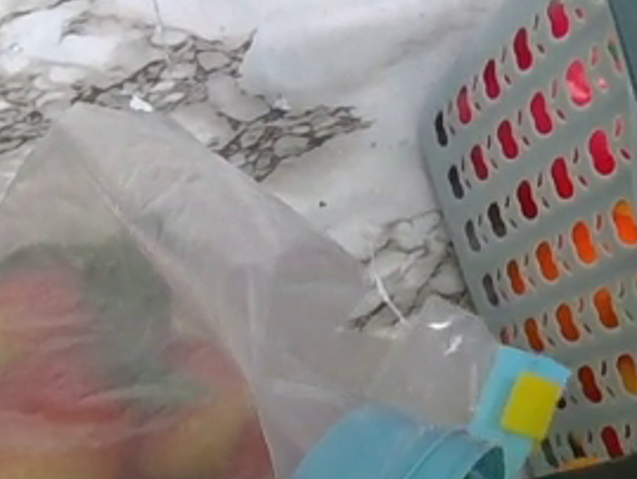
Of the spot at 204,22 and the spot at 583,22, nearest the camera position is the spot at 583,22.
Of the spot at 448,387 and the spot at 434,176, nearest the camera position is the spot at 448,387.
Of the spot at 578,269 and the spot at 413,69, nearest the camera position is the spot at 578,269.
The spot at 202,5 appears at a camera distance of 379 mm.
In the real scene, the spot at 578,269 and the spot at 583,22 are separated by 77 mm, point to point.
